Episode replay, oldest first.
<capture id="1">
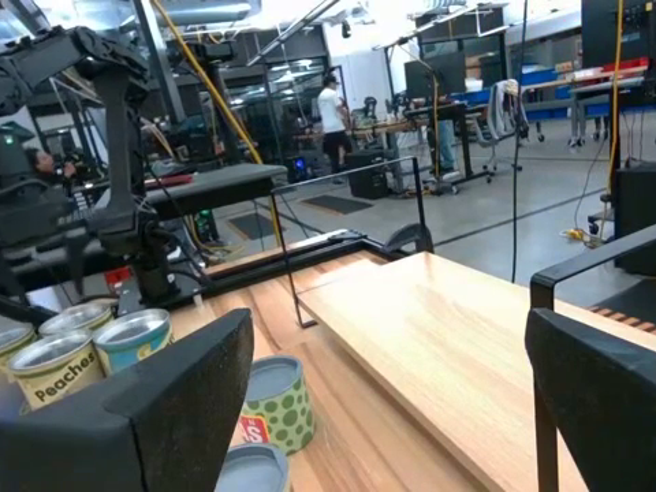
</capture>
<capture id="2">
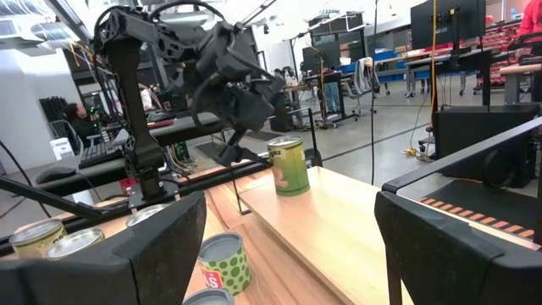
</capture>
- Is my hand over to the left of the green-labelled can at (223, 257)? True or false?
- False.
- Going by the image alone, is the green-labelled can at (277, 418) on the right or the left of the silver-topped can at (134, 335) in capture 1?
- Right.
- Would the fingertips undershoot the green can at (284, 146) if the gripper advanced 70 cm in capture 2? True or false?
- False.
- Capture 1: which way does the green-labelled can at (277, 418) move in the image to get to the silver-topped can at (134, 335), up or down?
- Up.
